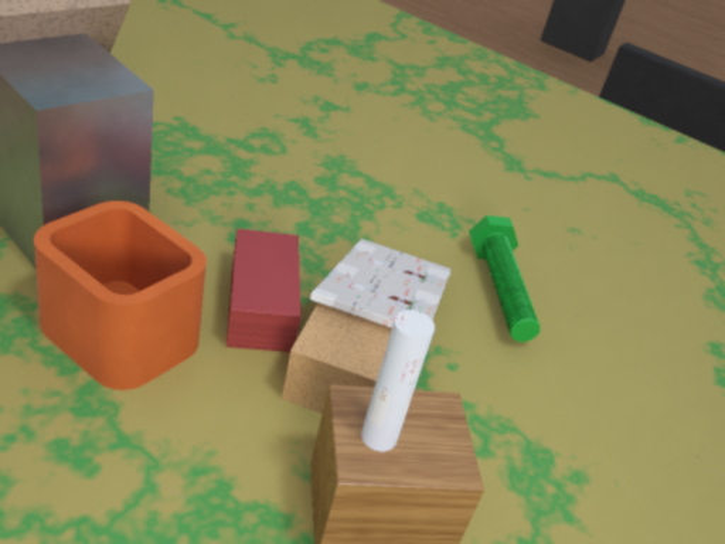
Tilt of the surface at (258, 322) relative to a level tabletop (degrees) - 90°
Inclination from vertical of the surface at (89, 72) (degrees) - 90°
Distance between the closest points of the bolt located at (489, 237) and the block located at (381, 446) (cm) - 12 cm
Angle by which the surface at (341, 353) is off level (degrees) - 0°
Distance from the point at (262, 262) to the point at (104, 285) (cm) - 9 cm
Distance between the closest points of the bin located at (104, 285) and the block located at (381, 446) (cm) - 10 cm
